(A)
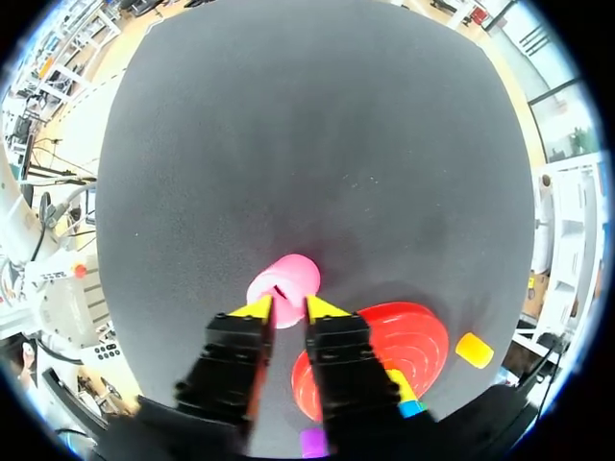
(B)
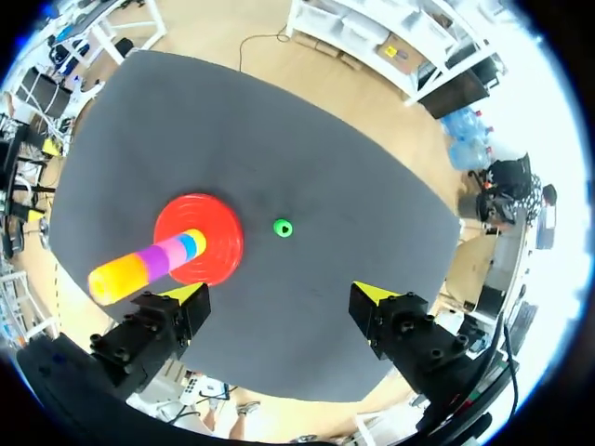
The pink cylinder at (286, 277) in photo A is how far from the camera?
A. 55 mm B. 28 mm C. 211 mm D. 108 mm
D. 108 mm
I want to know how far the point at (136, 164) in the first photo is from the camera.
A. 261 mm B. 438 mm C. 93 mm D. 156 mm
D. 156 mm
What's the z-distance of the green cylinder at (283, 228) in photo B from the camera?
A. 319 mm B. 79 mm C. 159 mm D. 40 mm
A. 319 mm
